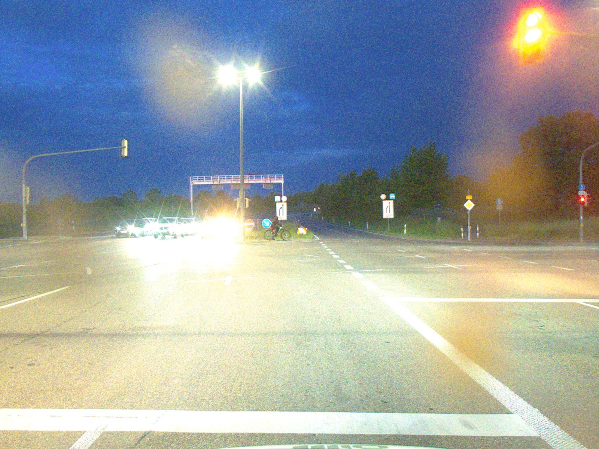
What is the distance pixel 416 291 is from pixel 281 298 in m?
3.23

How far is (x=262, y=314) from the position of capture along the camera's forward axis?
996cm

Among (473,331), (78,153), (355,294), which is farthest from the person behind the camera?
(78,153)

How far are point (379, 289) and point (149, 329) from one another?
261 inches

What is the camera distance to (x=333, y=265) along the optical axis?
2140cm

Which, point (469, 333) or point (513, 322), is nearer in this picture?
point (469, 333)

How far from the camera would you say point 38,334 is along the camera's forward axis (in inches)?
317

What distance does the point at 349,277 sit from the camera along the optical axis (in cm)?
1679

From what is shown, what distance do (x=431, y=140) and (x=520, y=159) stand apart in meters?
13.6

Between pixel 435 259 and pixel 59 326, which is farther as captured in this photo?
pixel 435 259

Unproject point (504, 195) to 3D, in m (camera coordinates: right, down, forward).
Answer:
(19.78, -2.68, 58.08)

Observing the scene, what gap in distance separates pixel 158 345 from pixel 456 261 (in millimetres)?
17710

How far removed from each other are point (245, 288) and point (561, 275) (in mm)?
9654

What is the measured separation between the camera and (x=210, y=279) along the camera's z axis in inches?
623

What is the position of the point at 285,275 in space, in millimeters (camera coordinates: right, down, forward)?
(-407, 1390, 17363)

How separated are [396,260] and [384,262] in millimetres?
1016

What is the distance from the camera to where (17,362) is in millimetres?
6508

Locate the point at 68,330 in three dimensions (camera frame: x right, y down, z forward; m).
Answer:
(-3.21, 1.41, 8.46)

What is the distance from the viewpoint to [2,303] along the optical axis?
11.1 meters

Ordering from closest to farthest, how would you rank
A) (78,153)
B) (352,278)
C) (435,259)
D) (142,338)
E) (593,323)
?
(142,338)
(593,323)
(352,278)
(435,259)
(78,153)

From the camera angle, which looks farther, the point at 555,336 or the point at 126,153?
the point at 126,153

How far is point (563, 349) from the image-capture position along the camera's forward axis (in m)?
7.32

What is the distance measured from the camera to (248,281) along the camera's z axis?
15555 mm
